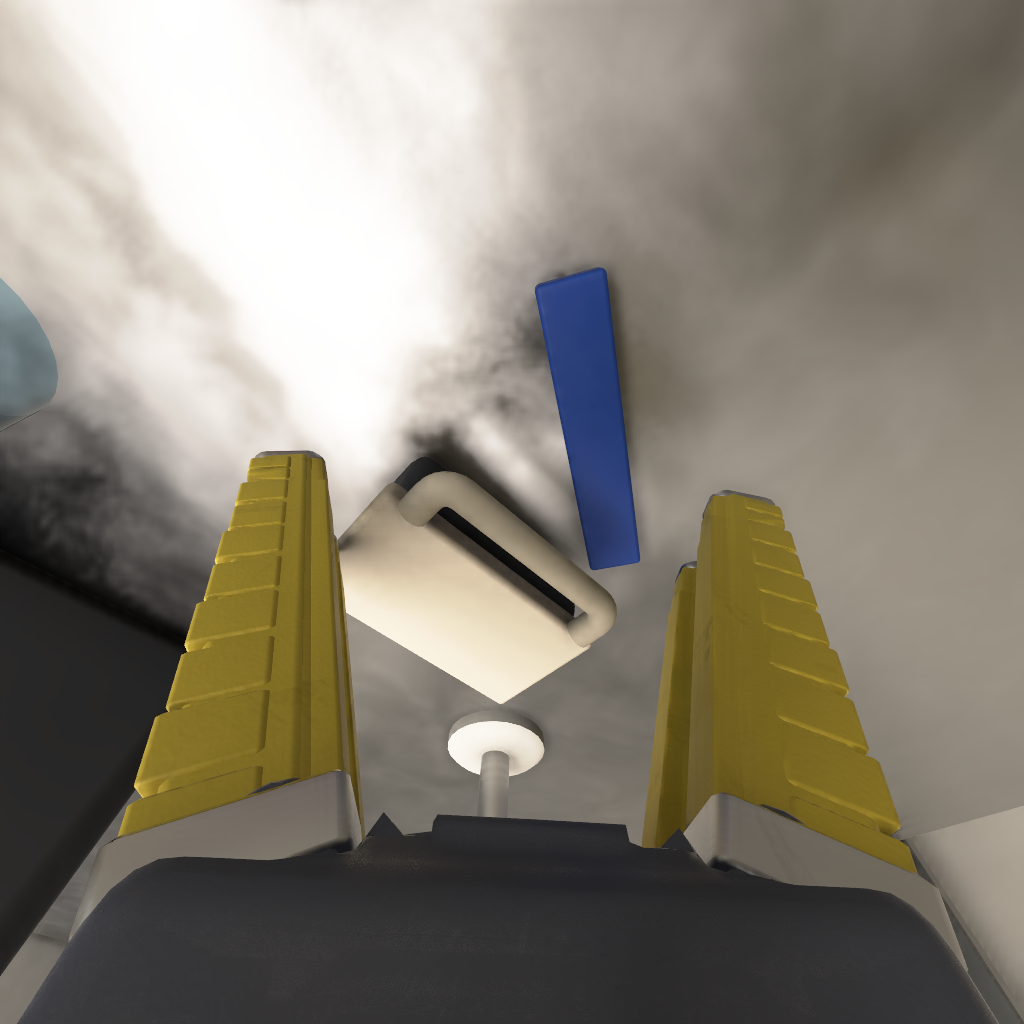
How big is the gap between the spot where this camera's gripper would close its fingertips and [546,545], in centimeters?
1.5

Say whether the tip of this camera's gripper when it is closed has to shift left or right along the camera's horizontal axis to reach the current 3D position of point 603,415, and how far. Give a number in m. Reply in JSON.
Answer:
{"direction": "right", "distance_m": 0.035}

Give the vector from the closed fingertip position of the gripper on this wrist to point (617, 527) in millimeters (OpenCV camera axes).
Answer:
(48, 3, 49)

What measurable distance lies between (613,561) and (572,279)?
124 millimetres

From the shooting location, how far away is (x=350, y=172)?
0.139 meters

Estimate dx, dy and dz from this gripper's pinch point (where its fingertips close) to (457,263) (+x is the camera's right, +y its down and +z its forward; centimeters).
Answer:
(-2.1, -9.4, 0.5)

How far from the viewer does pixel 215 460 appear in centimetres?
19.6

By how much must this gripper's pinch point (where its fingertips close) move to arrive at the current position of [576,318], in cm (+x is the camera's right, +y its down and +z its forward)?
(2.2, -7.3, 0.2)

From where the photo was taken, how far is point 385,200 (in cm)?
14.3

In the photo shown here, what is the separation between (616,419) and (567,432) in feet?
0.066

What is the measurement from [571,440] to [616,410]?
0.021m

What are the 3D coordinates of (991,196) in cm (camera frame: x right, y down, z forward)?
(15.7, -10.3, 13.8)

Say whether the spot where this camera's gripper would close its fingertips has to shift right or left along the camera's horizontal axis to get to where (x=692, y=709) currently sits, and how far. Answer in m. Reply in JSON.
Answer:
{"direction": "right", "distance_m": 0.034}

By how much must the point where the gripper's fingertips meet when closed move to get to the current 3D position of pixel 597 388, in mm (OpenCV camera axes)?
(32, -52, 15)

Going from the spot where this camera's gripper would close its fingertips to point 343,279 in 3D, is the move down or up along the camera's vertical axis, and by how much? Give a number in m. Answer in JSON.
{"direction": "up", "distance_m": 0.090}

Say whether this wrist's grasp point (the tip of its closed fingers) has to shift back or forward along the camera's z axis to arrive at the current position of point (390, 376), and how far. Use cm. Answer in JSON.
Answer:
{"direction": "forward", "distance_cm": 2.7}

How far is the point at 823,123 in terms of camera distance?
0.130 metres

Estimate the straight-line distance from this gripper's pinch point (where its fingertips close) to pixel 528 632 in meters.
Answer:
0.056

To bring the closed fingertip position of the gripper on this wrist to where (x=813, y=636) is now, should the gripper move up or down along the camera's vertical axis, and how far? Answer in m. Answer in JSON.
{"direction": "down", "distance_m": 0.020}

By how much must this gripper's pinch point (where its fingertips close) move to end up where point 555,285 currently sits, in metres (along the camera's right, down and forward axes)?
(0.014, -0.082, -0.003)
